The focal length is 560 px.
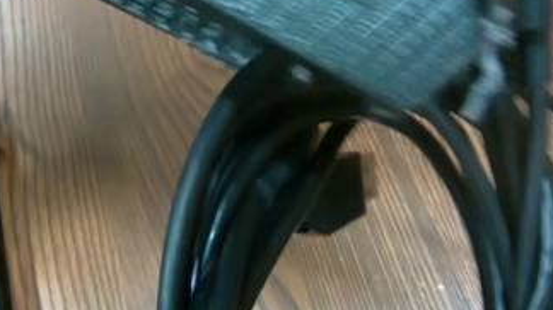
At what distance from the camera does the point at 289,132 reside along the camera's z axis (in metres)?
0.106

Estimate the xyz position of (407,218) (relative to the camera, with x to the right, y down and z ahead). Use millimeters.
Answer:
(84, 42, 375)

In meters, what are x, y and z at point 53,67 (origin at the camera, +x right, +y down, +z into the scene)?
(-0.191, -0.076, 0.458)

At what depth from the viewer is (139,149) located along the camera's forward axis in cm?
41.8

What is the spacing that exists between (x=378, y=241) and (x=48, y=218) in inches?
9.47

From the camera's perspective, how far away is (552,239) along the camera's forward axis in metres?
0.111

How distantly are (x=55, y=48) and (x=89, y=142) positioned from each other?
103mm

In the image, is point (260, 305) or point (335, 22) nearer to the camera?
point (335, 22)

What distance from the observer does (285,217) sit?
0.103 metres

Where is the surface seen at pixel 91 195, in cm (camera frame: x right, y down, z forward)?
(-14.1, 3.0, 40.6)

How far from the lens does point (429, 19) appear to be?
7.5cm

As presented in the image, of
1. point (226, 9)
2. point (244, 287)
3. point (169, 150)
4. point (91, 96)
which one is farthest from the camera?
point (91, 96)

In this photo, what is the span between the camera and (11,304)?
0.376 meters

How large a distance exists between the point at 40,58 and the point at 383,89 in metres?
0.450

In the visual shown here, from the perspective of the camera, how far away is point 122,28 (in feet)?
1.531

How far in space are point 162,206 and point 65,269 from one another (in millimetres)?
85

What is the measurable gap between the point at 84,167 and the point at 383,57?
0.378m

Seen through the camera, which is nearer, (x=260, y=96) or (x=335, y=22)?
(x=335, y=22)

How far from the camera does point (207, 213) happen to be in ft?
0.319

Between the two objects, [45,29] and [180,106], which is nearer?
[180,106]

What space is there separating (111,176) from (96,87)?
3.26 inches

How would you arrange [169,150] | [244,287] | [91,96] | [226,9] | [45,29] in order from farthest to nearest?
[45,29], [91,96], [169,150], [244,287], [226,9]

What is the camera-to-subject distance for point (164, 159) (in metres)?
0.412
